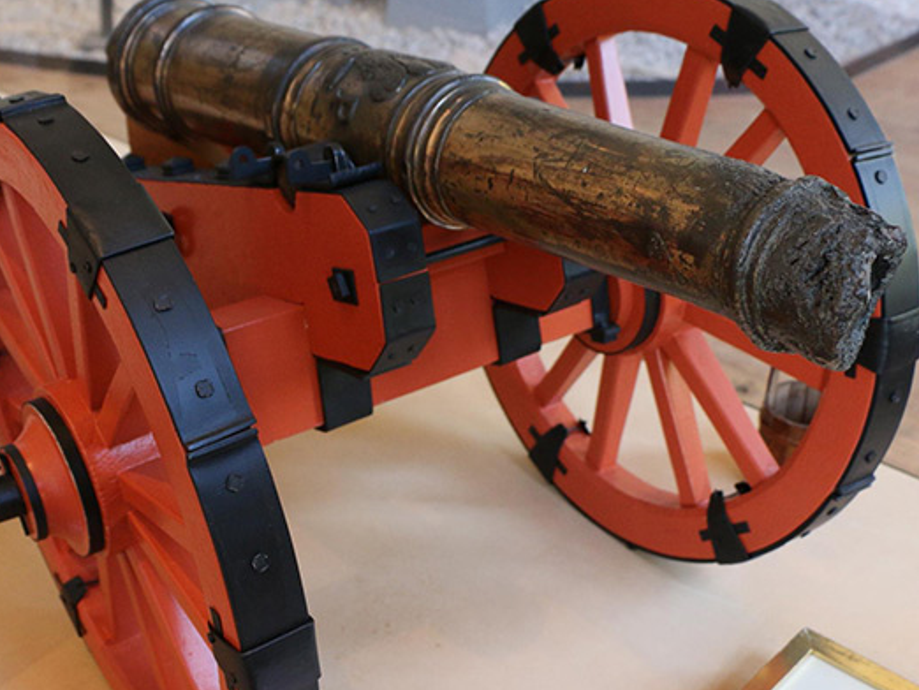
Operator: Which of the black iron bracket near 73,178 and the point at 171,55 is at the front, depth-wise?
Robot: The black iron bracket near 73,178.
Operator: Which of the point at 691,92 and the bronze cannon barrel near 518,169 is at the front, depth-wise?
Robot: The bronze cannon barrel near 518,169.
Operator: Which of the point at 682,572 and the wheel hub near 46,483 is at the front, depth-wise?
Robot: The wheel hub near 46,483.
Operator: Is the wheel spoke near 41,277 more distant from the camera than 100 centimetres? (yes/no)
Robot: Yes.
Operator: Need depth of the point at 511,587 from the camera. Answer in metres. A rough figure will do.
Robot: Approximately 2.45 metres.
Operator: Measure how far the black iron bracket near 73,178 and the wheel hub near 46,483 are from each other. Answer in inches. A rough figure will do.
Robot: Approximately 13 inches.
